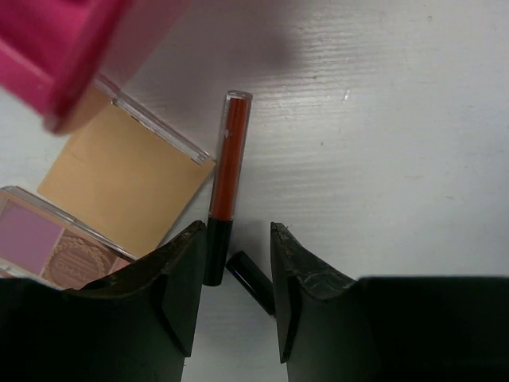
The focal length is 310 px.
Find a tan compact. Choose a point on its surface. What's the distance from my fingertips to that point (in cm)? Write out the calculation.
Where the fingertips would meet: pixel (237, 229), depth: about 14.9 cm
Tan compact: pixel (128, 179), depth: about 16.2 cm
Forward = object depth - fingertip depth = 16.2 - 14.9 = 1.3 cm
Right of the fingertips: about -5.7 cm
Down from the fingertips: about -2.4 cm
Straight-line distance = sqrt(forward^2 + right^2 + down^2) = sqrt(1.3^2 + (-5.7)^2 + (-2.4)^2) = 6.3 cm
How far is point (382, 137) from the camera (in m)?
0.17
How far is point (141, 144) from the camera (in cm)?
15.8
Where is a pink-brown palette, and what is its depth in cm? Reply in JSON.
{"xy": [48, 243], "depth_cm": 17.0}
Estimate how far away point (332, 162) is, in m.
0.17
